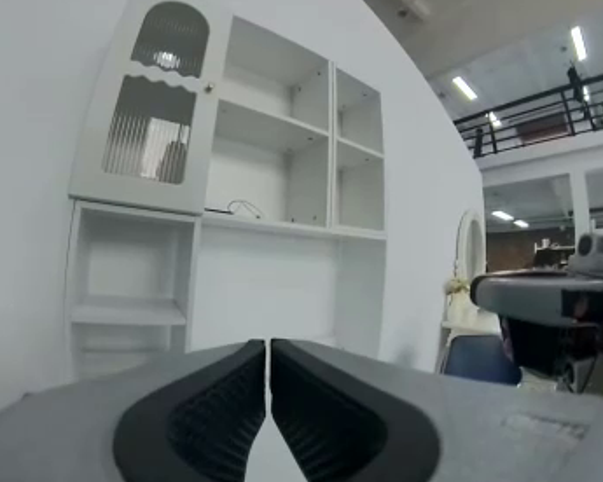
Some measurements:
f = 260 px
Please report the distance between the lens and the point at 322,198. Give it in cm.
84.6
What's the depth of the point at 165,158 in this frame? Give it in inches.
20.7
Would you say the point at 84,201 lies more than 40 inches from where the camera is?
No
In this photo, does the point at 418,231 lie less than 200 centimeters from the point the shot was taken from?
Yes
